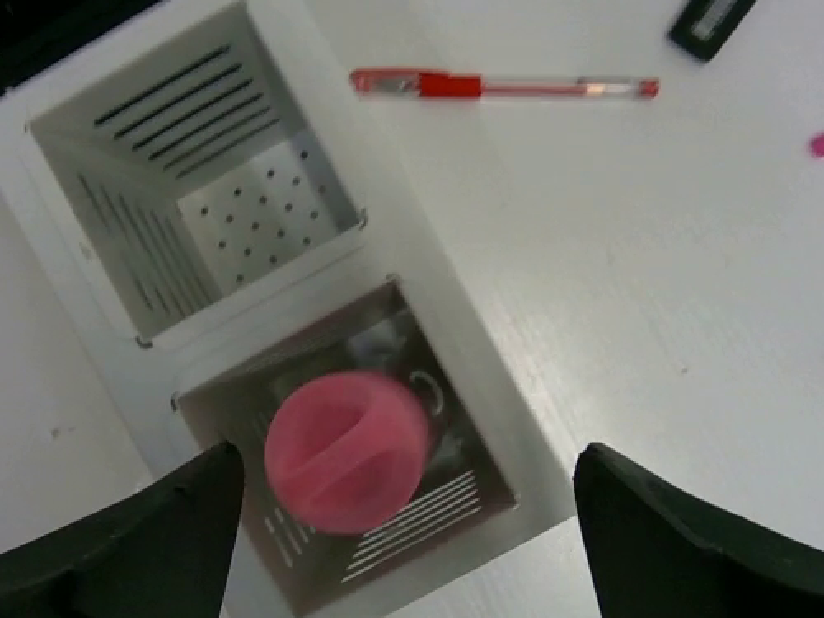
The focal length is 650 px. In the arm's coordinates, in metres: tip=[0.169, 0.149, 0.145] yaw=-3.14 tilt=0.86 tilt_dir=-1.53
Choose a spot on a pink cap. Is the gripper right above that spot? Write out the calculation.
Pink cap: pixel (348, 442)
Spot straight below the gripper: (411, 449)
Gap right in the image ≈ -0.016 m
Gap up in the image ≈ 0.002 m
Image right, in the arm's axes = (cos(yaw), sin(yaw)) = (cos(-3.14), sin(-3.14)) = (-1.000, -0.002)
Image up, in the arm's axes = (-sin(yaw), cos(yaw)) = (0.002, -1.000)
Move = gap right * image right + gap up * image up = -0.016 * (-1.000, -0.002) + 0.002 * (0.002, -1.000) = (0.016, -0.002) m
New position = tip + move = (0.169, 0.149) + (0.016, -0.002) = (0.185, 0.147) m
Distance to move = sqrt(0.016^2 + (-0.002)^2) = 0.016 m
Lined up (within 0.02 m)? 0.016 < 0.02, so yes
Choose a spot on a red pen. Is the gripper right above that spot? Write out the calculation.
Red pen: pixel (411, 83)
Spot straight below the gripper: (411, 449)
Gap right in the image ≈ -0.007 m
Gap up in the image ≈ 0.156 m
Image right, in the arm's axes = (cos(yaw), sin(yaw)) = (cos(-3.14), sin(-3.14)) = (-1.000, -0.002)
Image up, in the arm's axes = (-sin(yaw), cos(yaw)) = (0.002, -1.000)
Move = gap right * image right + gap up * image up = -0.007 * (-1.000, -0.002) + 0.156 * (0.002, -1.000) = (0.007, -0.156) m
New position = tip + move = (0.169, 0.149) + (0.007, -0.156) = (0.176, -0.007) m
Distance to move = sqrt(0.007^2 + (-0.156)^2) = 0.156 m
Lined up (within 0.02 m)? 0.156 >= 0.02, so no
